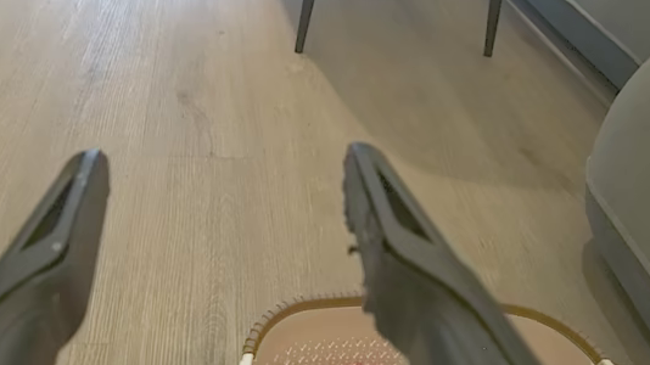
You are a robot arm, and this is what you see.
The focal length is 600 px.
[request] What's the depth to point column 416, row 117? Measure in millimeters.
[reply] Estimated at 1050 millimeters.
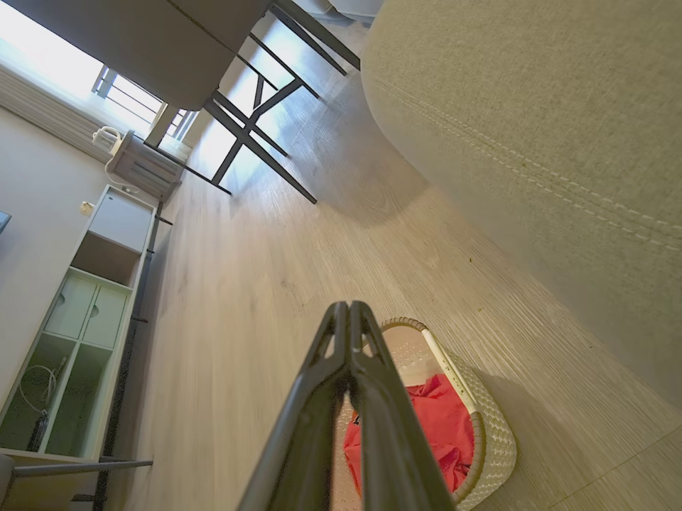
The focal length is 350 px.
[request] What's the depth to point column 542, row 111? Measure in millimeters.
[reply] Estimated at 197 millimeters.
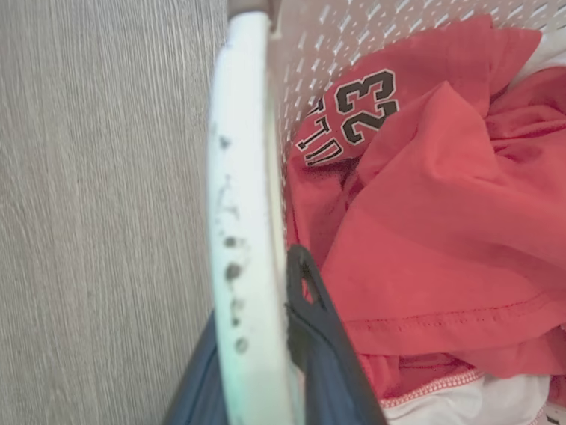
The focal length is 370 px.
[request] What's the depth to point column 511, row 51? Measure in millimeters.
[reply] Estimated at 173 millimeters.
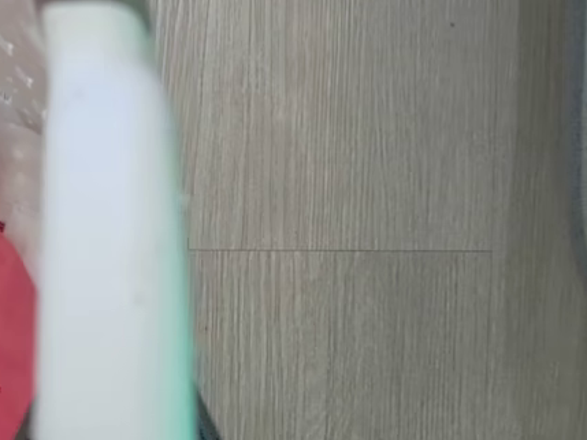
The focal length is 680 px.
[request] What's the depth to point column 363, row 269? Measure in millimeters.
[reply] Estimated at 385 millimeters.
